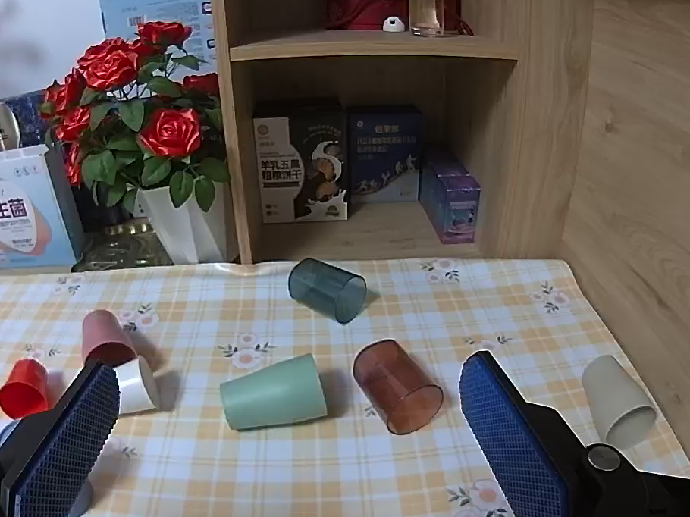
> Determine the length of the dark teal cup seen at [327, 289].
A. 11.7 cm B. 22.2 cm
A
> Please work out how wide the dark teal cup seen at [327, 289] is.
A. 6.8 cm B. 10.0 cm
A
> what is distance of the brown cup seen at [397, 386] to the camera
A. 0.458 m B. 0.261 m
A
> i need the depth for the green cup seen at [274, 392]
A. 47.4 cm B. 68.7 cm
A
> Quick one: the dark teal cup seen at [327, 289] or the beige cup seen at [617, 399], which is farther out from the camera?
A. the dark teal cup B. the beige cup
A
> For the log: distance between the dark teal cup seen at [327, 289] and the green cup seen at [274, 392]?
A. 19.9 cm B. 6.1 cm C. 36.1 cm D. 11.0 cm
A
